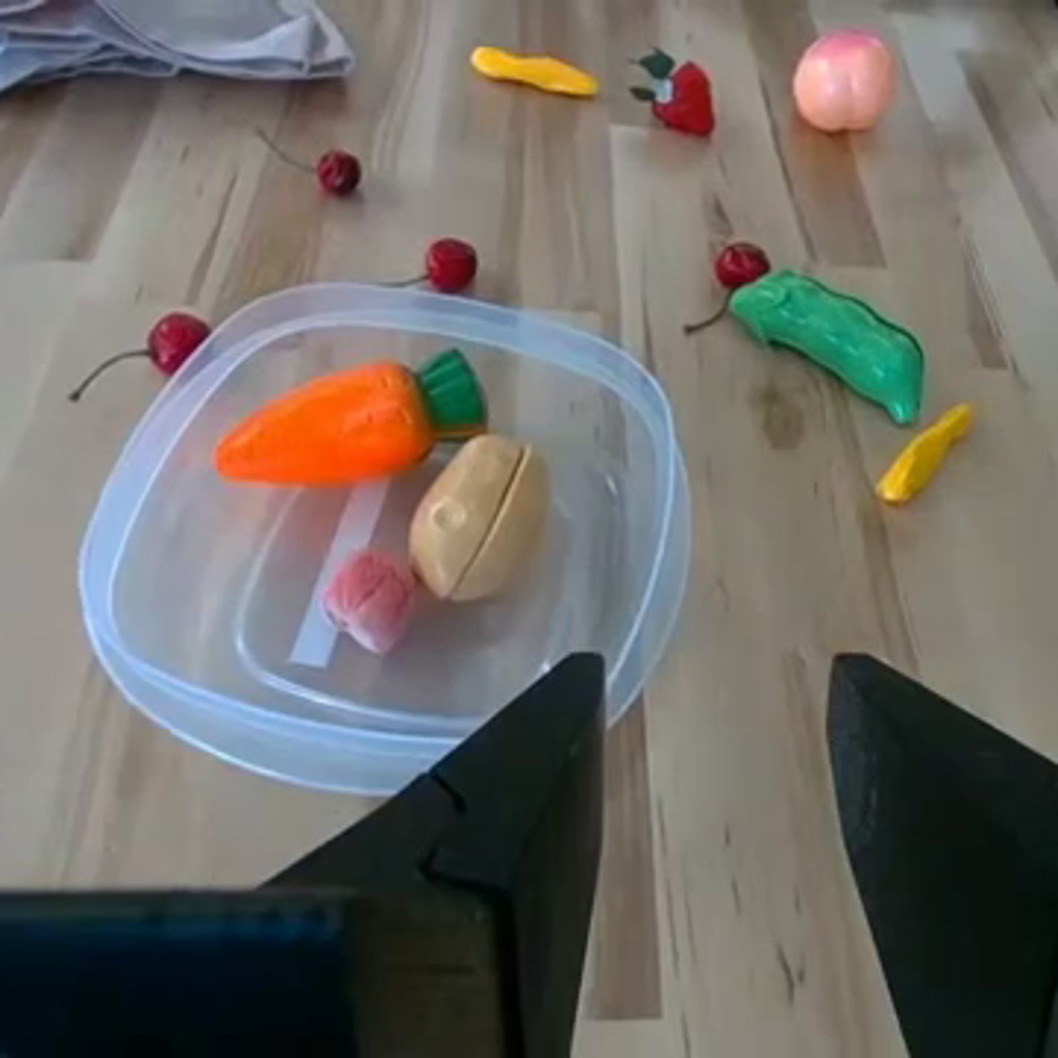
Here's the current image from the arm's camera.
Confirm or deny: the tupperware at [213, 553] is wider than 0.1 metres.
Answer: Yes.
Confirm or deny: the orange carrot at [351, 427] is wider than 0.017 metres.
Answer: Yes.
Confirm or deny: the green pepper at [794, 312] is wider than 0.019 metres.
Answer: Yes.
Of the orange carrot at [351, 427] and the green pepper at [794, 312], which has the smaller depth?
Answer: The orange carrot.
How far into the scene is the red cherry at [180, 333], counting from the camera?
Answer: 0.350 metres.
